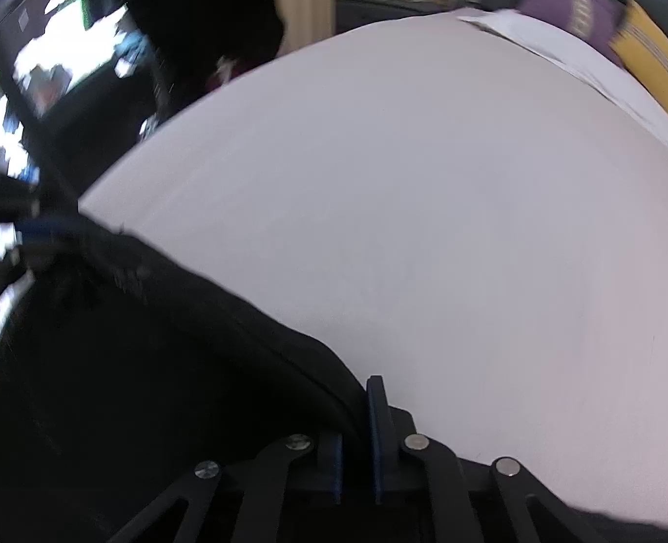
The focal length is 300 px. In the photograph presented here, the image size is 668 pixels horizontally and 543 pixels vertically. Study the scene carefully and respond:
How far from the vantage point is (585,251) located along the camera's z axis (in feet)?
0.73

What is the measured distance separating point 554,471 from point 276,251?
26.2cm

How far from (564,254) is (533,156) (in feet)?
0.48

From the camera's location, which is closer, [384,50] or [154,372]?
[154,372]

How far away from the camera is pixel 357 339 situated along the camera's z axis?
0.19 metres

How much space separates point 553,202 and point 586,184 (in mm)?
98

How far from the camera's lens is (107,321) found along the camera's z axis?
0.681ft

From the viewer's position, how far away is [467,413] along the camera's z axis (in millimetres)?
162

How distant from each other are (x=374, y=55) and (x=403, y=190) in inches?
13.66

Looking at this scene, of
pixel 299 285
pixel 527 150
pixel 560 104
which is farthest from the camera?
pixel 560 104

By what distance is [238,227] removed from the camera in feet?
0.78

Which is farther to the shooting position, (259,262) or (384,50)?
(384,50)

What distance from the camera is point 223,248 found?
228 mm

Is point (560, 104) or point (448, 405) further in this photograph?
point (560, 104)

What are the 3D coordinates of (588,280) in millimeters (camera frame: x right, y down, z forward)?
(232, 1, 208)

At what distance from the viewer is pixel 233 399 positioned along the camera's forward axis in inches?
6.74

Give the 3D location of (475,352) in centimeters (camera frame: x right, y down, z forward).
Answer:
(9.4, 5.3, 18.2)

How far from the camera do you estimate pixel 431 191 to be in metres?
0.25

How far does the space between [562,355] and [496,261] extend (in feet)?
0.30

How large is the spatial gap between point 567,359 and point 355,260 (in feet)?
0.60

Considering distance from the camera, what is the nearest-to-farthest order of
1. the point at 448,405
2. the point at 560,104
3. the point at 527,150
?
the point at 448,405 → the point at 527,150 → the point at 560,104

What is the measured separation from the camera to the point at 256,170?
27.1 centimetres

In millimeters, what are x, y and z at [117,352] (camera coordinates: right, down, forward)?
(-178, 59, 195)
